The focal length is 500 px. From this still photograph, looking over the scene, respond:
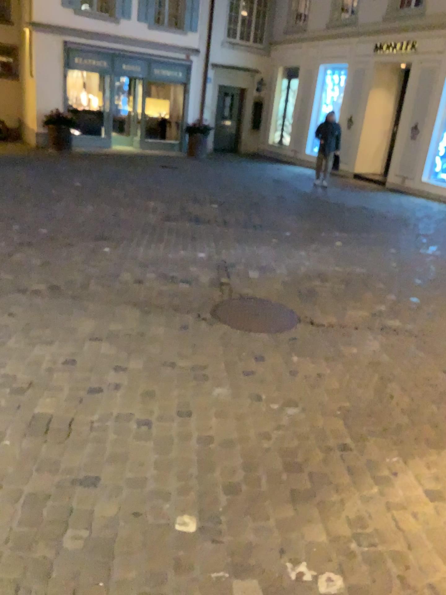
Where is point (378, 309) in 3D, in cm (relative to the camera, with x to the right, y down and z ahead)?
(138, 16, 439)

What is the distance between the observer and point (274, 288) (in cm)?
457

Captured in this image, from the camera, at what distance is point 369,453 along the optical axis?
2.47m

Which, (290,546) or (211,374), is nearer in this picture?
(290,546)

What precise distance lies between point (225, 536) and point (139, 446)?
64 centimetres

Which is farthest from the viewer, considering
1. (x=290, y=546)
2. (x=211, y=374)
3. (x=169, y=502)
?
(x=211, y=374)

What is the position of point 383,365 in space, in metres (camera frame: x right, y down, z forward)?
(1.10, 0.50, 3.40)

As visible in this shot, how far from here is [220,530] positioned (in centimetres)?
190

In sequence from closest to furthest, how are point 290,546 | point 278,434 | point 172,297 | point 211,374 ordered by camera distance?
point 290,546, point 278,434, point 211,374, point 172,297

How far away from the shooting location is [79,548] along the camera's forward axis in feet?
5.77

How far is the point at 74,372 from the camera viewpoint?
2.91 metres

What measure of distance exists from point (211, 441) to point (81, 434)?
0.62 m

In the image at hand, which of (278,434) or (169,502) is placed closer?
(169,502)

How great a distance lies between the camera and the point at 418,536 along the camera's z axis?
6.57 feet

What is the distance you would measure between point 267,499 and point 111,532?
65cm

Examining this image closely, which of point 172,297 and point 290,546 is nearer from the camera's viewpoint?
point 290,546

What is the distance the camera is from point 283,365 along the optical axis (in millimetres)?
3281

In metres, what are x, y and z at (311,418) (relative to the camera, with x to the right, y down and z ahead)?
(0.49, 0.69, 2.71)

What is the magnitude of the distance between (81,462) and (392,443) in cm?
154

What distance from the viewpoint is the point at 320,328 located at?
3.95 meters

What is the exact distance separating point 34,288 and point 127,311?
2.88 feet

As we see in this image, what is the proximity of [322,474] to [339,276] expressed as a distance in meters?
2.88

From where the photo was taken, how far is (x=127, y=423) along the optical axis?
2.49m
